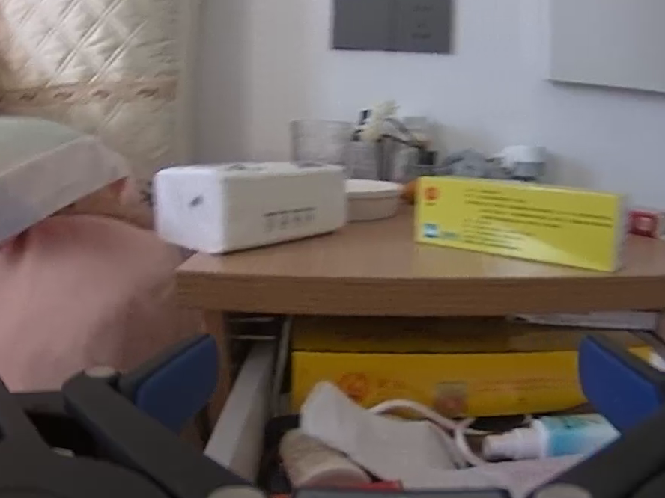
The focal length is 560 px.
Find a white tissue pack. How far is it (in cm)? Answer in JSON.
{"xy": [251, 211], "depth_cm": 38.5}
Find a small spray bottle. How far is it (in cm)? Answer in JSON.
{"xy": [548, 437], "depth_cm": 34.7}
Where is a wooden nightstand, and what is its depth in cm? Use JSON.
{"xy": [453, 283], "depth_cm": 34.4}
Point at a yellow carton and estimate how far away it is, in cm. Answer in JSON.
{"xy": [436, 370], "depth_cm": 36.8}
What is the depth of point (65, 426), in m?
0.077
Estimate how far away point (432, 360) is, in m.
0.368
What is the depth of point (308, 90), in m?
0.769
